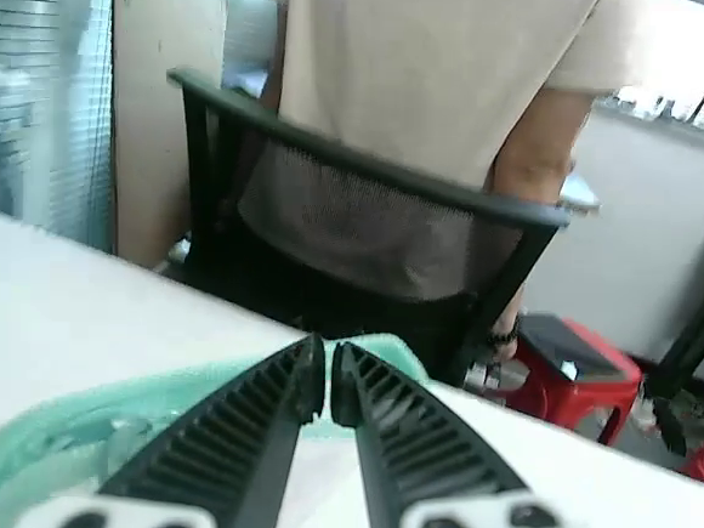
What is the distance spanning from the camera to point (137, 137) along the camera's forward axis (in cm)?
117.7

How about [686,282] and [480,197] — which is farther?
[686,282]

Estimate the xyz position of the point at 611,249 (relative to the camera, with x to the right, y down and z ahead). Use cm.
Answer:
(97.2, -5.5, 211.2)

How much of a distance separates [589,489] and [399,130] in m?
0.43

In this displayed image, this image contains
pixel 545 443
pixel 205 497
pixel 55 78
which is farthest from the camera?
pixel 55 78

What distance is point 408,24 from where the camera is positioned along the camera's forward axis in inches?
24.21

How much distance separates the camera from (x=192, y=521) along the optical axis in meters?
0.07

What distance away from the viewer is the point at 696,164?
6.298 feet

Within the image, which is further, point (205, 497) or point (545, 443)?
point (545, 443)

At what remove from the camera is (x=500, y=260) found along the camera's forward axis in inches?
28.31

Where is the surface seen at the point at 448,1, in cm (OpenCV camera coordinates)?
(10.4, -28.4, 59.9)

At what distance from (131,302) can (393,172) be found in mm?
330

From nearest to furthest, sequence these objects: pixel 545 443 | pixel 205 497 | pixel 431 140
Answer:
pixel 205 497 < pixel 545 443 < pixel 431 140

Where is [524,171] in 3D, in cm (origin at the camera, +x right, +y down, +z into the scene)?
(21.4, -11.4, 68.9)

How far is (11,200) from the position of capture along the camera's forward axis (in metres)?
1.00

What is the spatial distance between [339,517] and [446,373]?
0.49 metres

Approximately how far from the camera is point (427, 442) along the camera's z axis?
0.317 ft

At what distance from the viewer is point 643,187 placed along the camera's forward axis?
1999 millimetres

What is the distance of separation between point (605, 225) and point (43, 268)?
200.7 cm

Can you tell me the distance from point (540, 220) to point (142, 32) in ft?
2.84

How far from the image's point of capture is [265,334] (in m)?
0.51

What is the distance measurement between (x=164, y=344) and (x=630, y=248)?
2.02 meters

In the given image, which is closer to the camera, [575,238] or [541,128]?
[541,128]
